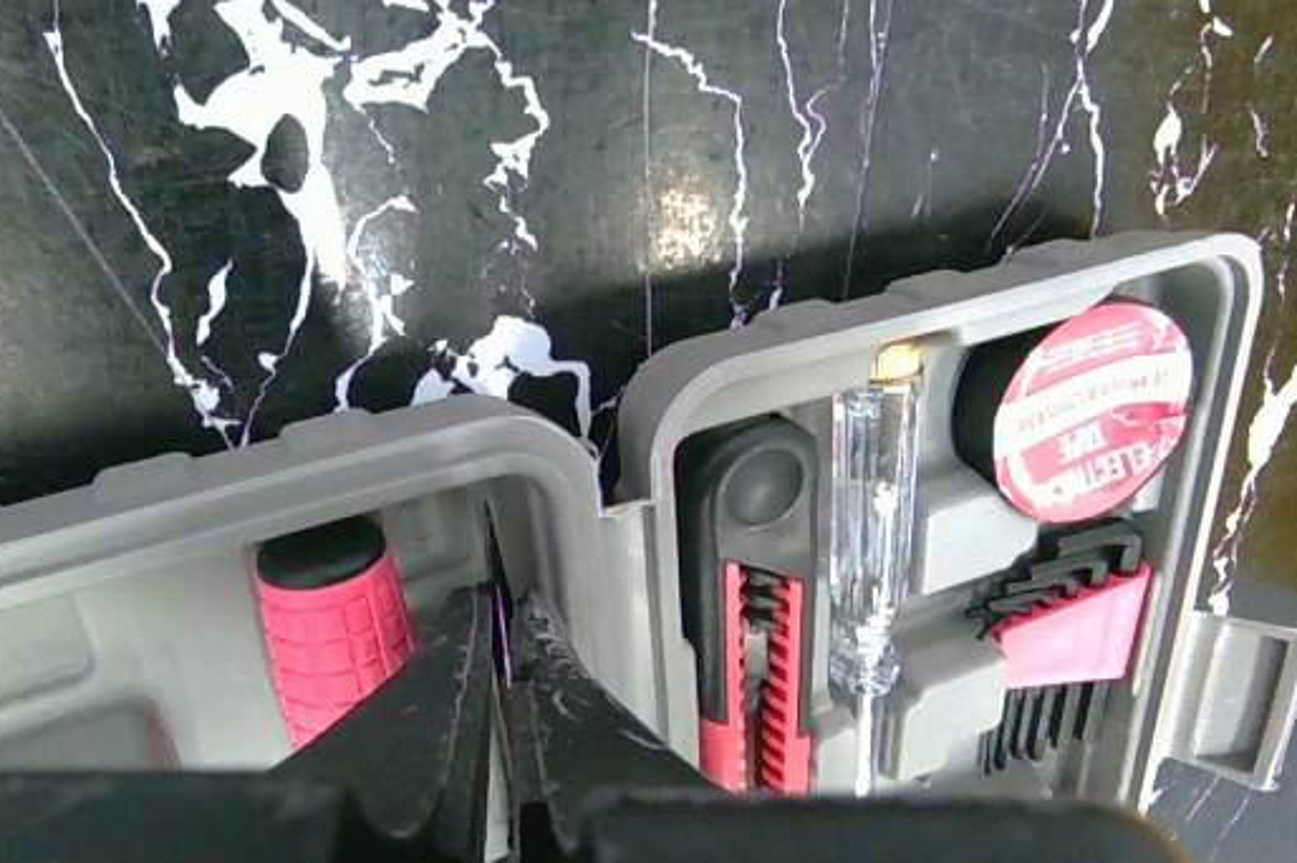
> Ignore everything else; how wide is the round red tape roll @ (1093, 407)?
0.041 meters
> Quick one: depth of the red knife @ (773, 680)?
0.182 meters
> The red knife @ (773, 680) to the round red tape roll @ (1093, 407), how far?
0.075 meters
